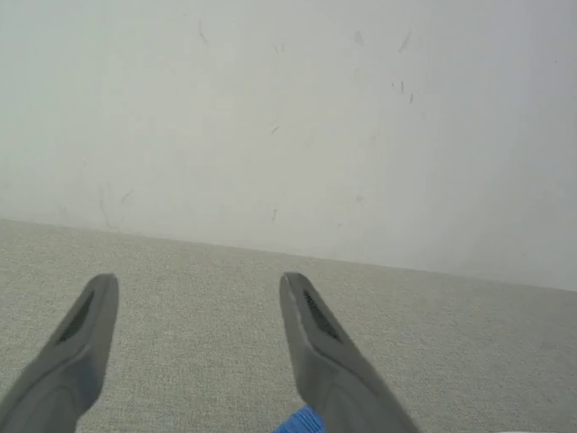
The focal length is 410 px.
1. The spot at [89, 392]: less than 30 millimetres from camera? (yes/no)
No.
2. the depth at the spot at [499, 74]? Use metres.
0.622 metres.
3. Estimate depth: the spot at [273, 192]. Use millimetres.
637 millimetres.
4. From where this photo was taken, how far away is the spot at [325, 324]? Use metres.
0.088 metres.
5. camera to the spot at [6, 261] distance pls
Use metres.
0.349 metres.
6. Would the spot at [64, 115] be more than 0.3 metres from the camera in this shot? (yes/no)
Yes.
